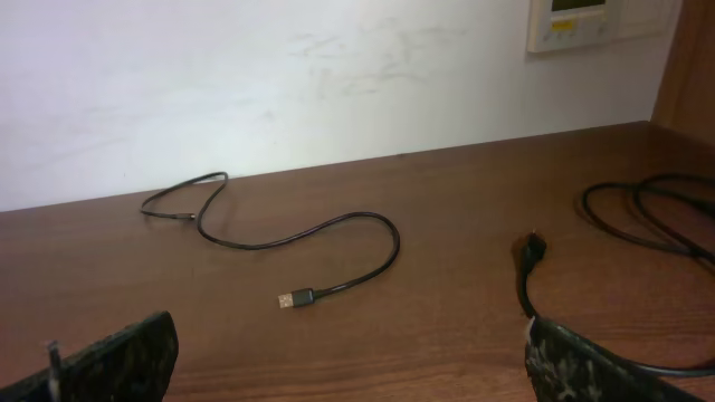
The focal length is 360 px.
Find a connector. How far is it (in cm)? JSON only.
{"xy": [302, 297], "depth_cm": 34.3}
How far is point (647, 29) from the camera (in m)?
0.56
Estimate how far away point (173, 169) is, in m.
0.61
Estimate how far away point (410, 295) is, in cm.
33.9
